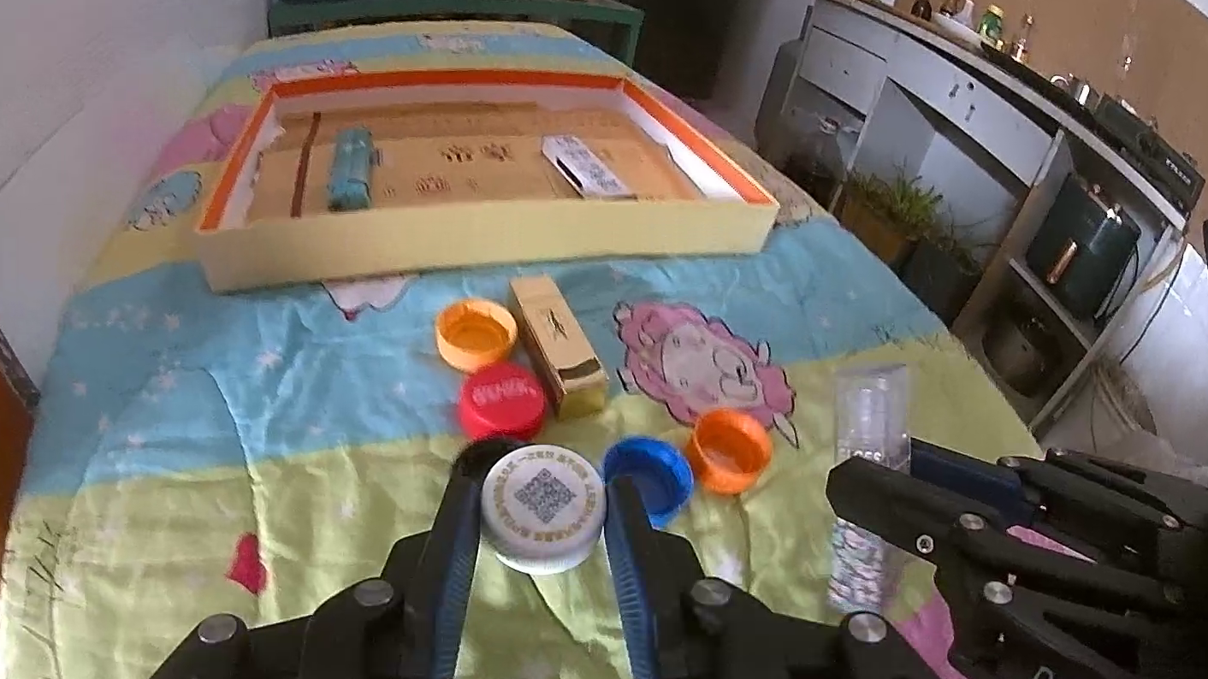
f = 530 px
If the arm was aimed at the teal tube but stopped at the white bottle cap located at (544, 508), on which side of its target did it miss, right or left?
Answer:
right
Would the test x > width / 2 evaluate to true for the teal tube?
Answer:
no
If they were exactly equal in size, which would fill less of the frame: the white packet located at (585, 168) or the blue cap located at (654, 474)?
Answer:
the white packet
